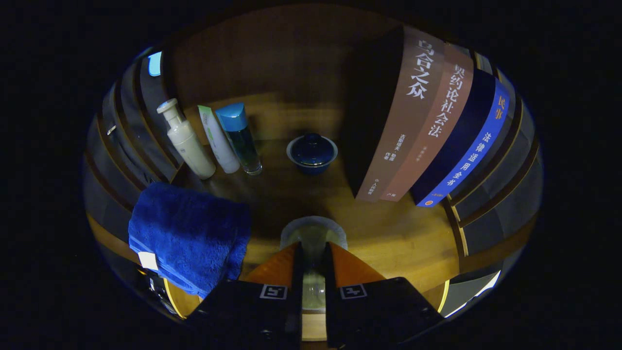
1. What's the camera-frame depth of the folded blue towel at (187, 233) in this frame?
About 12.4 cm.
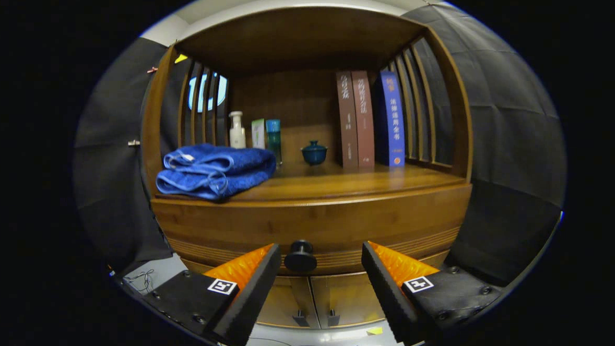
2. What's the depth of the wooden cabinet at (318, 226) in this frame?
About 18.7 cm.
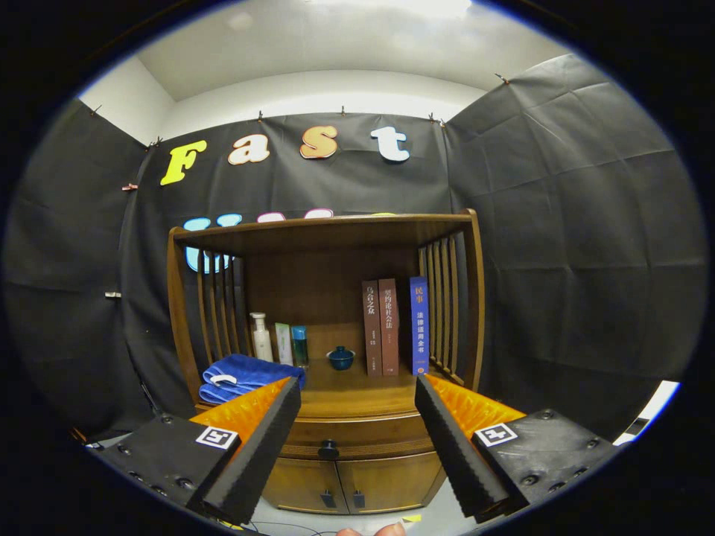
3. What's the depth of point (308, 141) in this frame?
About 123.2 cm.
